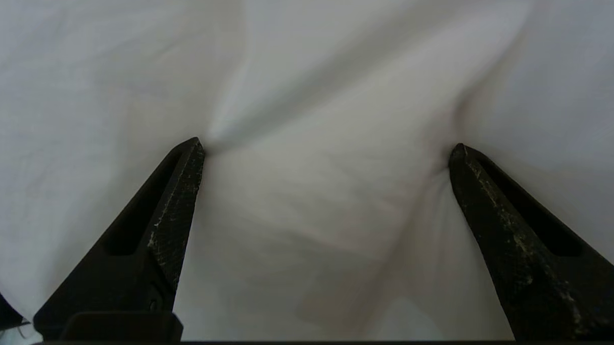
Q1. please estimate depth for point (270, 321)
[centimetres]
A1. 12.9 cm

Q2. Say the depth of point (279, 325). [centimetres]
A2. 13.0 cm

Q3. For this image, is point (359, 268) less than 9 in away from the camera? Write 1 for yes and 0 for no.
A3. 1

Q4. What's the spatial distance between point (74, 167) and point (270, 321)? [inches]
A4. 3.9 in

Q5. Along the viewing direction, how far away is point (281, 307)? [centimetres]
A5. 12.8 cm

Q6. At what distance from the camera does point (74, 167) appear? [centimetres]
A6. 12.3 cm

